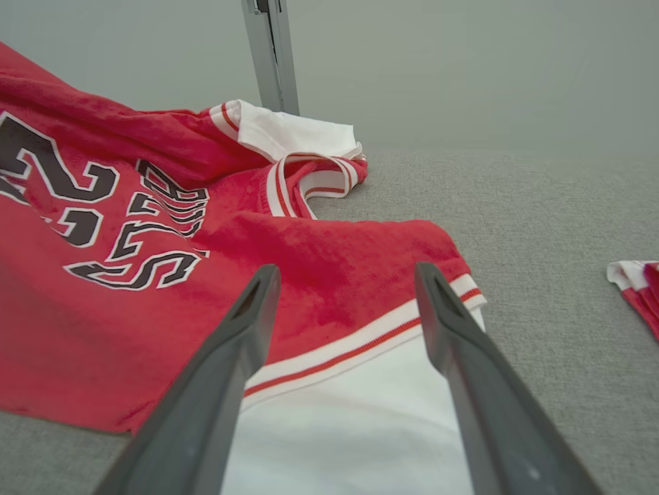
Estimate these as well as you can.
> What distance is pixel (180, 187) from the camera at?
Pixel (180, 187) sits about 284 mm away.
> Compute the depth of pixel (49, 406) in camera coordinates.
About 155 mm from the camera.
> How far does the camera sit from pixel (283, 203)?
I'd estimate 236 mm.
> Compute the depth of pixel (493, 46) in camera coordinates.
The camera is 524 mm from pixel (493, 46).
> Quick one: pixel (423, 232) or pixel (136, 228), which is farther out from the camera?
Pixel (136, 228) is more distant.
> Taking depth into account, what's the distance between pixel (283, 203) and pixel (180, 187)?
The distance is about 107 mm.
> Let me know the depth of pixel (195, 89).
Roughly 664 mm.
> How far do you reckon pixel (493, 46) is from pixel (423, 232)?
Looks like 519 mm.
